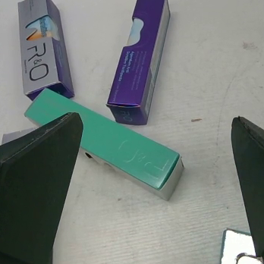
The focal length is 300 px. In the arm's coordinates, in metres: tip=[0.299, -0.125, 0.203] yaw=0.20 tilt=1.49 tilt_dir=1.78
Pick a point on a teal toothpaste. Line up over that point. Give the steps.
Teal toothpaste: pixel (106, 146)
Where the gripper would land: (187, 209)
Gap right in the picture: about -0.076 m
Gap up in the picture: about 0.051 m
Picture right, in the arm's axes = (cos(yaw), sin(yaw)) = (cos(0.20), sin(0.20)) = (0.980, 0.199)
Picture up, in the arm's axes = (-sin(yaw), cos(yaw)) = (-0.199, 0.980)
Move = gap right * picture right + gap up * picture up = -0.076 * (0.980, 0.199) + 0.051 * (-0.199, 0.980) = (-0.085, 0.035) m
Target = tip + move = (0.299, -0.125) + (-0.085, 0.035) = (0.214, -0.090) m
Length of the move = sqrt((-0.085)^2 + 0.035^2) = 0.092 m
Lined up before the move (within 0.02 m)? 0.092 >= 0.02, so no
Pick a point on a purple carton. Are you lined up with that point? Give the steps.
Purple carton: pixel (140, 55)
Where the gripper would land: (187, 209)
Gap right in the picture: about -0.048 m
Gap up in the picture: about 0.167 m
Picture right, in the arm's axes = (cos(yaw), sin(yaw)) = (cos(0.20), sin(0.20)) = (0.980, 0.199)
Picture up, in the arm's axes = (-sin(yaw), cos(yaw)) = (-0.199, 0.980)
Move = gap right * picture right + gap up * picture up = -0.048 * (0.980, 0.199) + 0.167 * (-0.199, 0.980) = (-0.080, 0.154) m
Target = tip + move = (0.299, -0.125) + (-0.080, 0.154) = (0.219, 0.029) m
Length of the move = sqrt((-0.080)^2 + 0.154^2) = 0.174 m
Lined up (within 0.02 m)? 0.174 >= 0.02, so no
